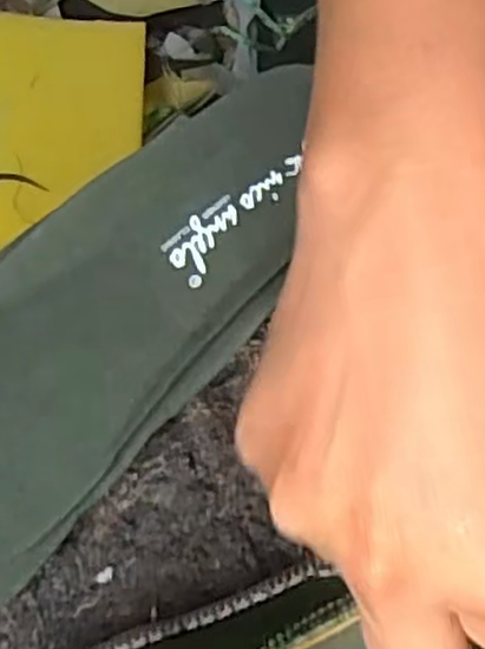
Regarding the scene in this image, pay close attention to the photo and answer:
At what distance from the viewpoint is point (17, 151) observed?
724 millimetres

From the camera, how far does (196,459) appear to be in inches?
13.52

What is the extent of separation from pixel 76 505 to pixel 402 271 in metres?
0.17

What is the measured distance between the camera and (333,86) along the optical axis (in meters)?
0.21

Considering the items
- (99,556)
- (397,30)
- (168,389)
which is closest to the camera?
(397,30)

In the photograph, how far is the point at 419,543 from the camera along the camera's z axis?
196 mm

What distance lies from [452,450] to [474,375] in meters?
0.02

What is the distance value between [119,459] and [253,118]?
14.1 centimetres

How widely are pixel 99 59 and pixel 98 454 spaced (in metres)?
0.53

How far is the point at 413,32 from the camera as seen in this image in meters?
0.20

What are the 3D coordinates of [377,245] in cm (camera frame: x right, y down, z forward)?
(3.2, -1.9, 19.9)

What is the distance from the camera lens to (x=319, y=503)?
20.7 cm

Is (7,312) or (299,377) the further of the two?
(7,312)

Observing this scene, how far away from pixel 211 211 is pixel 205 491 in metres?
0.11

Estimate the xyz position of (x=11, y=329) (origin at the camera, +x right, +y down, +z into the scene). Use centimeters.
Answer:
(-8.9, 0.1, 32.7)

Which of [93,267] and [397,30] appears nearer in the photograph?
[397,30]

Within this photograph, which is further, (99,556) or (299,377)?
(99,556)

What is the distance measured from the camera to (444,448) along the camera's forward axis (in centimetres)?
19.3

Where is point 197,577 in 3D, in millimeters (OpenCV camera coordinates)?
(-17, 93, 336)

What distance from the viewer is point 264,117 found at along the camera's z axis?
0.34 metres

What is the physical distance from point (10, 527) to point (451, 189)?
0.669 ft

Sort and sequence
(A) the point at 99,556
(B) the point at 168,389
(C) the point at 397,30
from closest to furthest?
1. (C) the point at 397,30
2. (B) the point at 168,389
3. (A) the point at 99,556

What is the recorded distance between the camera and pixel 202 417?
0.35 metres
